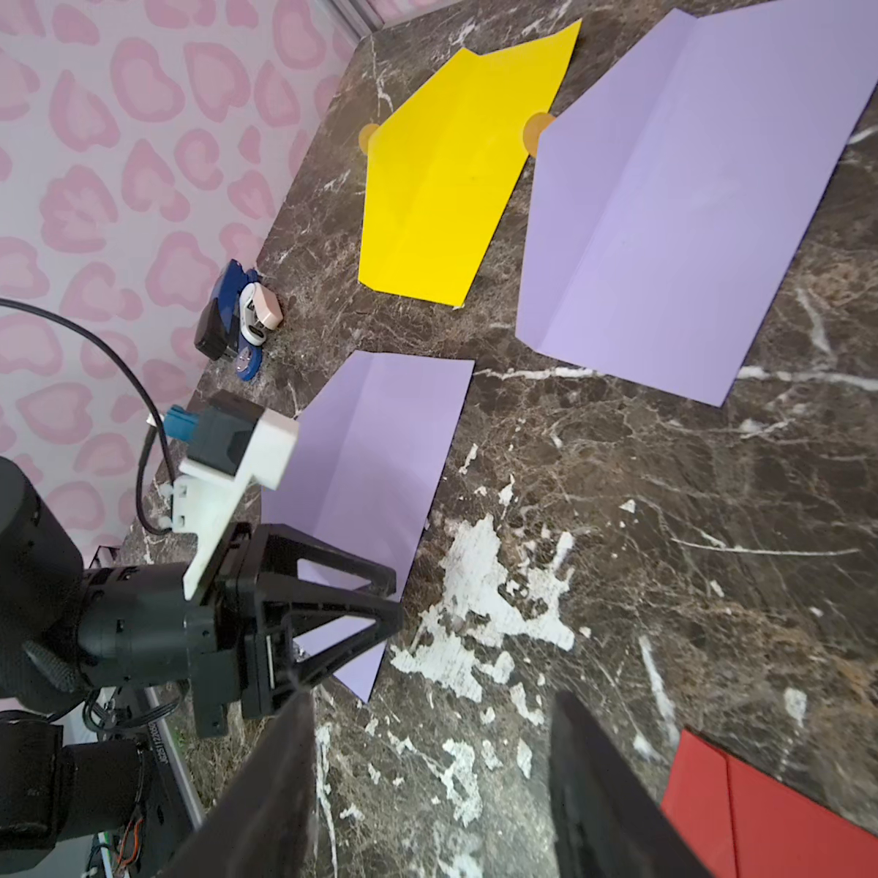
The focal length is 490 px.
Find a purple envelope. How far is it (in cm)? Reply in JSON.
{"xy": [684, 162], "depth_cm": 28.4}
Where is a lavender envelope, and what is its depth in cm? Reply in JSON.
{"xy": [377, 425], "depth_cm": 38.4}
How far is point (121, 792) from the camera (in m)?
0.406
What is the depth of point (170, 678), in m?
0.245
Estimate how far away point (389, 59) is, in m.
0.555
